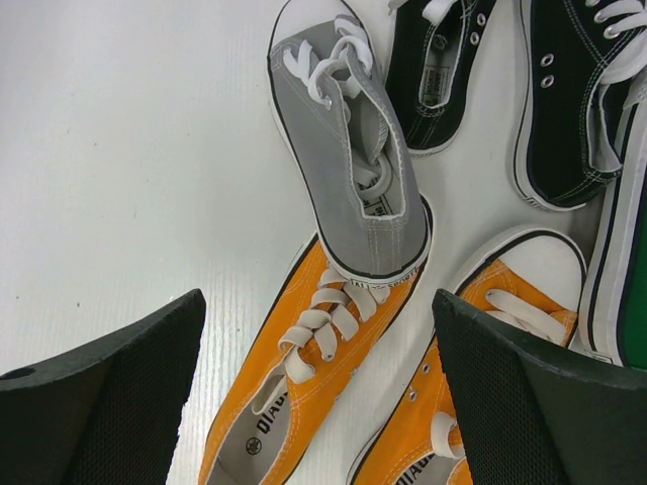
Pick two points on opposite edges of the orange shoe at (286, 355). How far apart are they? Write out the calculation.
Real size ≈ 6.8 cm
Endpoints: (257, 336), (340, 392)
Size in pixels = √((340 - 257)² + (392 - 336)²) = 100 px
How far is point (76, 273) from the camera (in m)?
0.33
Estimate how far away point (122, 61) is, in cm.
35.1
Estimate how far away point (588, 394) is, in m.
0.06
